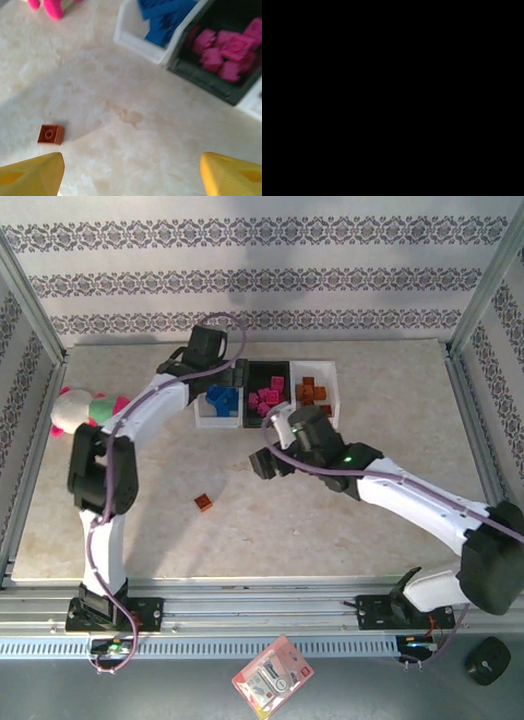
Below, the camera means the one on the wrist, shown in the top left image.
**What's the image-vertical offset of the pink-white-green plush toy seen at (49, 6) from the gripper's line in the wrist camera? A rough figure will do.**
The pink-white-green plush toy seen at (49, 6) is 0.11 m up.

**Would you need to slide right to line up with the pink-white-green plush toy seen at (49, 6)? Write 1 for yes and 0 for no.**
0

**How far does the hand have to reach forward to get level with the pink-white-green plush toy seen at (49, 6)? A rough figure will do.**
Still 0.36 m.

